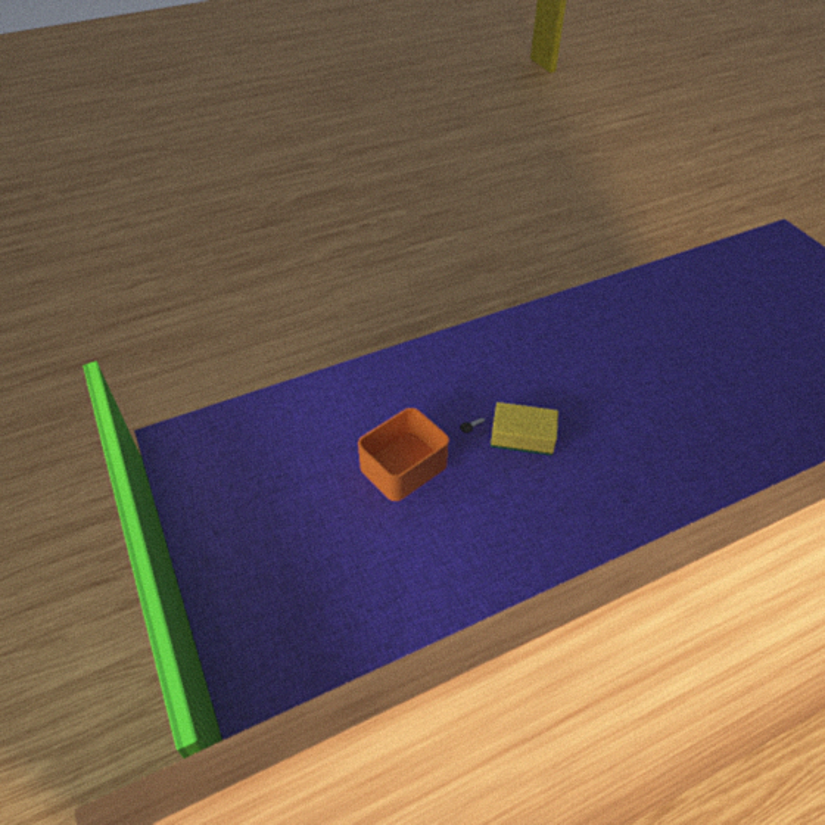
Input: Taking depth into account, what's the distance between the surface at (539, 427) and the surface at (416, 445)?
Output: 19.7 cm
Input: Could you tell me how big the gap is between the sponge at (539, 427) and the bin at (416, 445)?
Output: 7.8 cm
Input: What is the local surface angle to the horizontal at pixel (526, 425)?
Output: 0°
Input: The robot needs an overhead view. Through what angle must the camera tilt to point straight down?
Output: 41°
